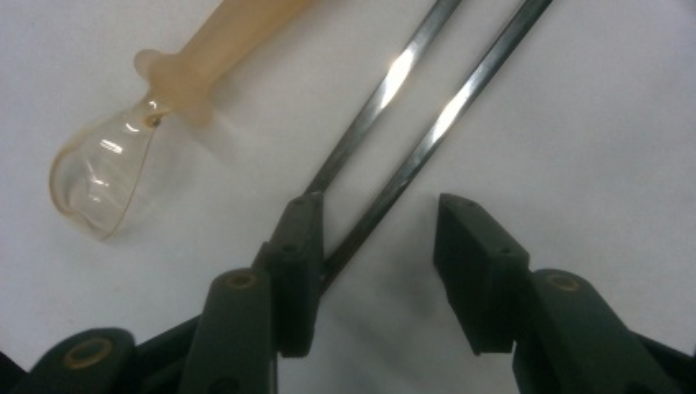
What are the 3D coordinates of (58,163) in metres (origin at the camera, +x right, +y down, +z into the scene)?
(-0.090, -0.011, 0.110)

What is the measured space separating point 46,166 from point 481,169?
0.14 metres

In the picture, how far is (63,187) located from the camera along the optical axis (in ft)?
0.36

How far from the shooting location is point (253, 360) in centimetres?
4.9

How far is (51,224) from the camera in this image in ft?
0.36

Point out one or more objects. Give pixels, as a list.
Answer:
- clear spoon (105, 174)

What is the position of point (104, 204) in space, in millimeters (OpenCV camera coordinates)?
(-76, 2, 111)

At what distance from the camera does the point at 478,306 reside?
2.63 inches

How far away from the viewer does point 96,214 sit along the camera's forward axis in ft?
0.36

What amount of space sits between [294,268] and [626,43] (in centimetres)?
11.8

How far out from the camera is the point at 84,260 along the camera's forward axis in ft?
0.37

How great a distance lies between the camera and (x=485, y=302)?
0.07 m

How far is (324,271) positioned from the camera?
0.362ft

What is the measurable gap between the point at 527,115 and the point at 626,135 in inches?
1.22

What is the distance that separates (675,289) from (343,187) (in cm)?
10.8
